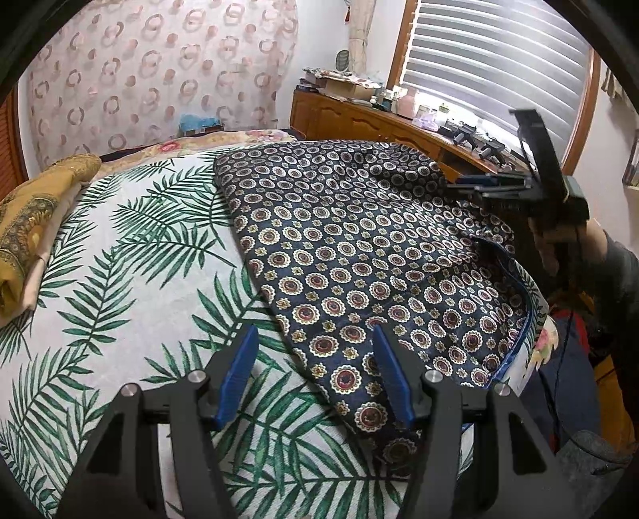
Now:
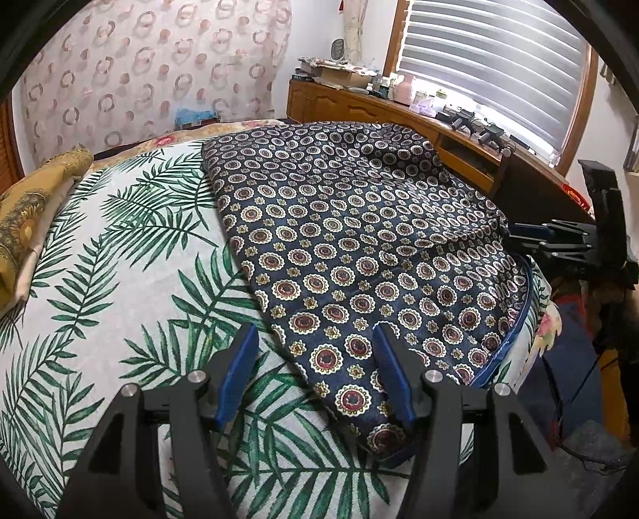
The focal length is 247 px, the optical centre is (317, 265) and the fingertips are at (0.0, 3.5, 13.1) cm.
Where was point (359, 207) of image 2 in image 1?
[370, 230]
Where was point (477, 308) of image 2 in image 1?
[479, 331]
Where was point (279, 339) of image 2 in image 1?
[300, 361]
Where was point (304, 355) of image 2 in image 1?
[324, 377]
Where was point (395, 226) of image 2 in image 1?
[404, 250]
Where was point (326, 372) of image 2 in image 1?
[345, 392]
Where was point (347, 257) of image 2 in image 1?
[361, 282]
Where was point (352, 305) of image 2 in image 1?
[368, 325]
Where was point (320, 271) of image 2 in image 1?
[337, 294]
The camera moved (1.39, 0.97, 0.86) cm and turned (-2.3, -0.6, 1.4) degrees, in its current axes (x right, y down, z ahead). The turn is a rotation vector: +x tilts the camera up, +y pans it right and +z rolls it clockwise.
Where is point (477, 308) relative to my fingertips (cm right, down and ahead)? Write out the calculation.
Same point in image 1: (479, 331)
Lens distortion: too large to triangulate
Depth ~ 14.9 cm
Right of the camera ~ 11.6 cm
Down from the camera ~ 3.1 cm
From the fingertips = (right, down, depth) - fingertips = (11.6, 3.1, 14.9) - (0.0, 3.5, 13.1) = (11.6, -0.4, 1.8) cm
Is that point where the fingertips would close? no
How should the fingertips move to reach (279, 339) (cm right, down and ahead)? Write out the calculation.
Same point in image 1: (300, 361)
Lens distortion: small
Corrected for the turn = (300, 361) rotated by (2.3, 0.6, -1.4) degrees = (305, 350)
Parallax in x = 305 - 279 = 26 px
Pixels from centre = 305 - 317 = -12 px
Depth = (focal length * move right - pixels from centre * move ahead) / parallax = (247 * 1.39 - (-12) * 0.86) / 26 = (343.33 - (-10.32)) / 26 = 353.65 / 26 = 13.6 cm
Right of the camera ~ -2.2 cm
Down from the camera ~ 4.3 cm
From the fingertips = (right, down, depth) - fingertips = (-2.2, 4.3, 13.6) - (0.0, 3.5, 13.1) = (-2.2, 0.8, 0.5) cm
Is that point where the fingertips would close? maybe
